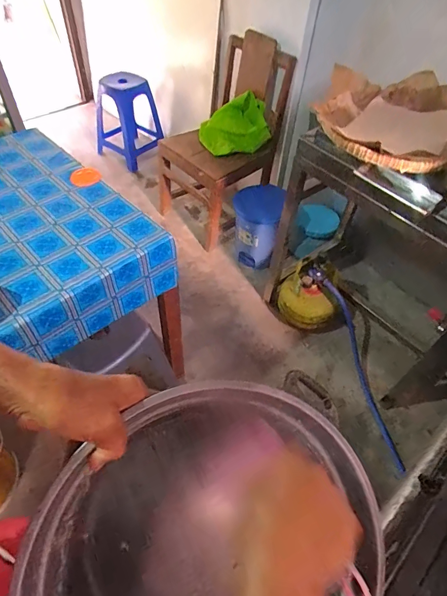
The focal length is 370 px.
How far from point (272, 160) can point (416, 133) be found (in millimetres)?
768

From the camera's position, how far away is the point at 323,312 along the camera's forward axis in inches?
59.72

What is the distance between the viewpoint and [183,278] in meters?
1.894

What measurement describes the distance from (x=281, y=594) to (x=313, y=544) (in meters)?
0.038

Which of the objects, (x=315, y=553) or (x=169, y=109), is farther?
(x=169, y=109)

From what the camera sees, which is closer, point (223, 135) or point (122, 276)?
point (122, 276)

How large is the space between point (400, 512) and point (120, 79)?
225.4 centimetres

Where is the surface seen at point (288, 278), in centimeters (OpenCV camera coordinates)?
(28.2, -8.6, 158.5)

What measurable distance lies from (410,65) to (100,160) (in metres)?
1.909

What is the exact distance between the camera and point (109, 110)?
2.243 m

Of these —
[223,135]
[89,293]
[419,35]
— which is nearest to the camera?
[89,293]

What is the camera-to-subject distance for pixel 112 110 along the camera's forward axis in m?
2.235

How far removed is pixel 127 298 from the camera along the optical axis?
87.9 cm

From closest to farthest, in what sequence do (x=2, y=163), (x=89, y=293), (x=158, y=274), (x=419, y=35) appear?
(x=89, y=293)
(x=158, y=274)
(x=2, y=163)
(x=419, y=35)

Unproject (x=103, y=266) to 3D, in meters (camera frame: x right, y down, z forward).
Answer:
(-0.263, -0.070, 0.806)

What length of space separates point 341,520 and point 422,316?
74.01 inches

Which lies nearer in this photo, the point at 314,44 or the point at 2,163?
the point at 2,163

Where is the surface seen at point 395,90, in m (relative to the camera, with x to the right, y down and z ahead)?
(0.535, -0.644, 1.140)

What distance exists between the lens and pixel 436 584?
0.652 metres

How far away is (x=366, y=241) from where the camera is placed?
1854 millimetres

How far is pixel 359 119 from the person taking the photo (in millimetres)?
1118

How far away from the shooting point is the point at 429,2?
51.41 inches

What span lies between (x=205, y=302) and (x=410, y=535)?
1.123 m
